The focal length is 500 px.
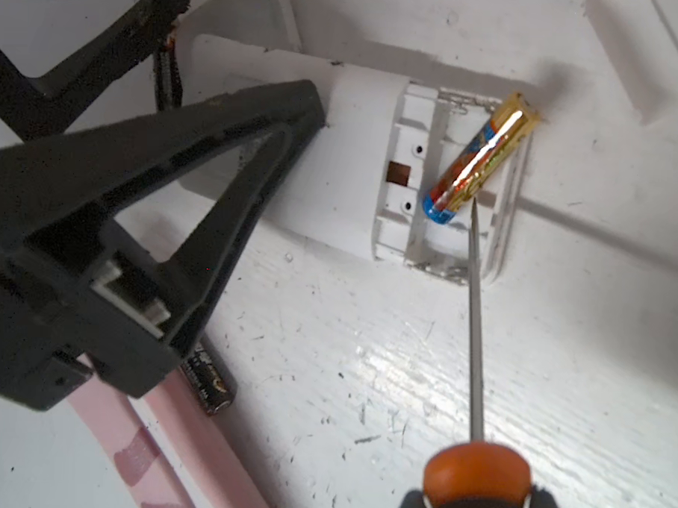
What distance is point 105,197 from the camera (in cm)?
12.2

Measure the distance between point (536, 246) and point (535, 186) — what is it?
0.016 metres

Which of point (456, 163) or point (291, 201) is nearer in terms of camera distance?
point (456, 163)

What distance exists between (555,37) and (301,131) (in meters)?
0.076

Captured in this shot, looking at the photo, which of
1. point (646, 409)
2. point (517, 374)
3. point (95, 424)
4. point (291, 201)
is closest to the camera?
point (646, 409)

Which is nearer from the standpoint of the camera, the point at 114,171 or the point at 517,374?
the point at 114,171

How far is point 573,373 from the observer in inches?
5.14

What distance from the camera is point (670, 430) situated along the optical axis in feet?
0.379

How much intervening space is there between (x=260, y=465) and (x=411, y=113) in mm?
144

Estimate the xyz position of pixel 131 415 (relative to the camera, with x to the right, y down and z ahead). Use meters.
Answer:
(-0.067, 0.052, 0.205)

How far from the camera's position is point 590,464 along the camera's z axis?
13.0cm

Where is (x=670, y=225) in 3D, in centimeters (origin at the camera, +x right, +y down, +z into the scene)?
(8.3, -0.6, 11.1)

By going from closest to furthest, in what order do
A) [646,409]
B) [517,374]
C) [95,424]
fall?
[646,409] < [517,374] < [95,424]

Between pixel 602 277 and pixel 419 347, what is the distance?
2.49 inches

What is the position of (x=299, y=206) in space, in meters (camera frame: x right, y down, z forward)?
(-0.010, -0.014, 0.166)

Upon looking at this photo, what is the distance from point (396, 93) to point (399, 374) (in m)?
0.085

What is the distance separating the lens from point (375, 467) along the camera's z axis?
0.179 meters

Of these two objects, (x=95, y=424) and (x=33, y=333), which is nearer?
(x=33, y=333)

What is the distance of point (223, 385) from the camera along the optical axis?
8.73 inches

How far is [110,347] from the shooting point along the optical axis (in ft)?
0.457

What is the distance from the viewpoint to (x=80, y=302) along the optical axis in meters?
0.127

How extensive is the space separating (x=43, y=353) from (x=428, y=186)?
0.331 ft

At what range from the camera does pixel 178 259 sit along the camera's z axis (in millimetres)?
157
